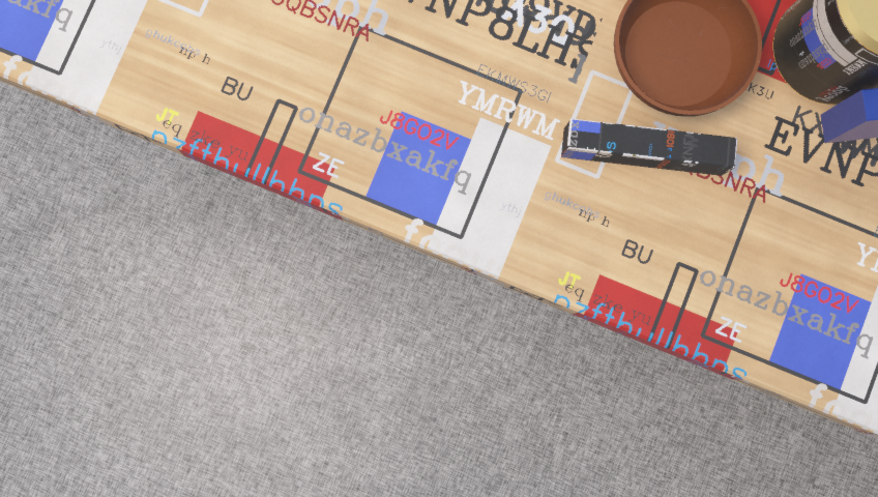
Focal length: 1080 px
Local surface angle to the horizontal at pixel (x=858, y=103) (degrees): 89
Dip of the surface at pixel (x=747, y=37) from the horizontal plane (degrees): 72
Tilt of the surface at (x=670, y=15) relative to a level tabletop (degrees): 0
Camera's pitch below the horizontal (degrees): 83
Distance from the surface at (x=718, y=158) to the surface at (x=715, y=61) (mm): 75
